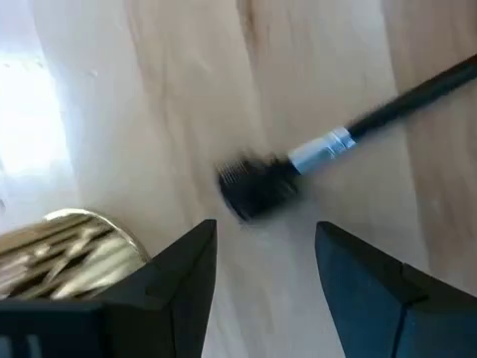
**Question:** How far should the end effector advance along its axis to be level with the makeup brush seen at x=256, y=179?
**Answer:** 0.3 in along the approach axis.

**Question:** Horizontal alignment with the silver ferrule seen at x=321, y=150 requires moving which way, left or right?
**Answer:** Right, that's it.

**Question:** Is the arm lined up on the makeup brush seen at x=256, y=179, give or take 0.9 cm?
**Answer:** no

